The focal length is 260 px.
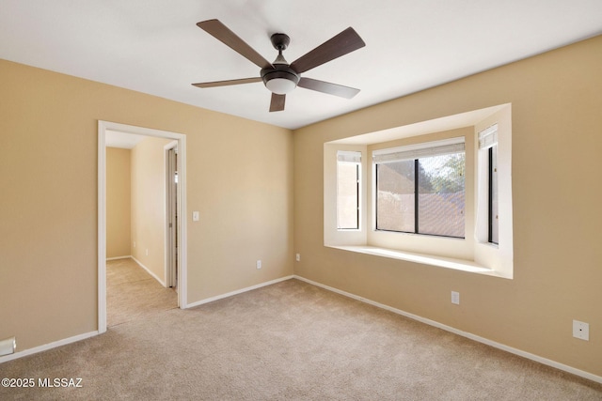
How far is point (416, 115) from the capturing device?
9.73ft

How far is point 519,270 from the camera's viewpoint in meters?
2.28

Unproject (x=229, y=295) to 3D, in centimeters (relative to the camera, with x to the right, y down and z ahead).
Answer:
(-102, 135, 368)

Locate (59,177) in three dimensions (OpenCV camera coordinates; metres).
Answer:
(-2.31, -0.22, 2.47)

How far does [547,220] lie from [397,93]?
188 cm

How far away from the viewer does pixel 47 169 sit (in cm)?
242

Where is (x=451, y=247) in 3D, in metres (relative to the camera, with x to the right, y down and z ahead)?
(1.91, 0.60, 3.28)

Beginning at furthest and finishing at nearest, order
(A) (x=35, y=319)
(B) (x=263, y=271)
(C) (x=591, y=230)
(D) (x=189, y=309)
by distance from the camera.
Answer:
1. (B) (x=263, y=271)
2. (D) (x=189, y=309)
3. (A) (x=35, y=319)
4. (C) (x=591, y=230)

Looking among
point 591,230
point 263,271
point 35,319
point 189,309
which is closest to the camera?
point 591,230

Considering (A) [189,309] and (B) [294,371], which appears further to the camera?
(A) [189,309]

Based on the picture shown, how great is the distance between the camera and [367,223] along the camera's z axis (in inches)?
164

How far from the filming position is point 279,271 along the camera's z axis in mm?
4344

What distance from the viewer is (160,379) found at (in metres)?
1.98

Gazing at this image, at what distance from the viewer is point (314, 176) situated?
4.21 meters

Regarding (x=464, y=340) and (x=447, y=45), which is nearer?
(x=447, y=45)

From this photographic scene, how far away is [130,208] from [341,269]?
5.18 metres

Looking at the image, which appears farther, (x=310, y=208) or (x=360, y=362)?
(x=310, y=208)

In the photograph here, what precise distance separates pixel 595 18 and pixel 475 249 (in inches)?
88.5

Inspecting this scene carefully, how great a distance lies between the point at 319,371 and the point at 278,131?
135 inches

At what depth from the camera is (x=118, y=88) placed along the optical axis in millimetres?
2785

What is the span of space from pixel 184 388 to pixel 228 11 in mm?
2632

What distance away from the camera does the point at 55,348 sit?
2387 millimetres

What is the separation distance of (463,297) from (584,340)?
32.7 inches
